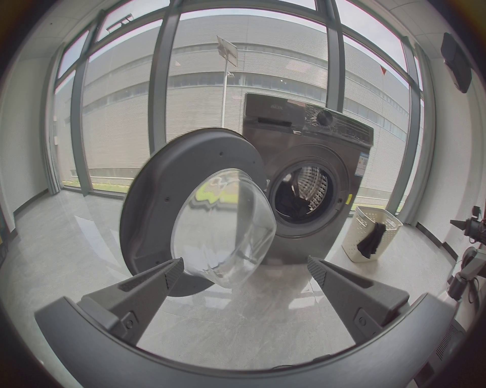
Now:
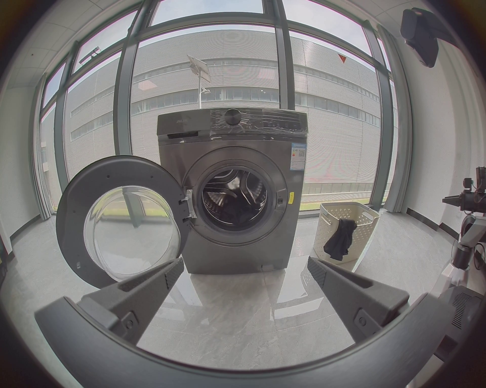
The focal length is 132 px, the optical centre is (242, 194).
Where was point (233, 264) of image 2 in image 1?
[282, 255]
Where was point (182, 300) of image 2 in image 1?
[233, 290]
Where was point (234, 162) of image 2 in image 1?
[315, 159]
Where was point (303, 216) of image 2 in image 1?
hidden
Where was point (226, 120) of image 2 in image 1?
[318, 118]
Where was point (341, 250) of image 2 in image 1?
[372, 250]
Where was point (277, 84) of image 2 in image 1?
[327, 85]
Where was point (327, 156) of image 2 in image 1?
hidden
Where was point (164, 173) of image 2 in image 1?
[261, 160]
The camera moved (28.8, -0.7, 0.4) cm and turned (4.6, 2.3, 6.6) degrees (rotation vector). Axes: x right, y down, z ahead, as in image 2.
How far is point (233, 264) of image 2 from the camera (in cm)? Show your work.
Match in image 1: (282, 255)
Lens distortion: too large to triangulate
Depth by eye: about 66.2 cm
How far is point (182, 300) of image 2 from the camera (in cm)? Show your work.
Match in image 1: (233, 290)
Lens distortion: too large to triangulate
Depth by eye: about 52.4 cm
